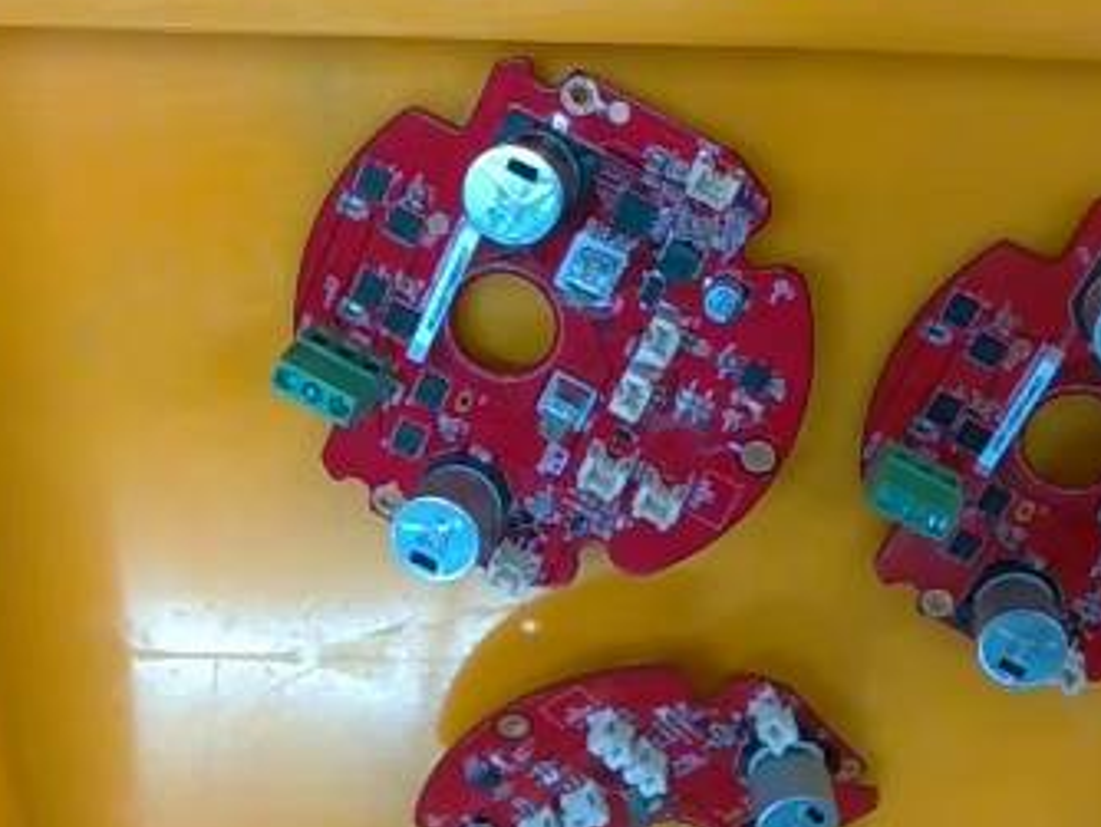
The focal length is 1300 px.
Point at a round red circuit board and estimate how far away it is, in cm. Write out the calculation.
Pixel: (664, 387)
Opposite edges: (328, 202), (775, 463)
Apparent size = sqrt((775 - 328)^2 + (463 - 202)^2) = 518 px
Physical size ≈ 9.0 cm
Depth = focal length * physical size / apparent size = 1300 * 9.0 / 518 = 22.6 cm
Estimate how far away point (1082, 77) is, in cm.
22.0
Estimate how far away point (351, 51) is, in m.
0.215
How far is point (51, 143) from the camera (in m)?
0.220
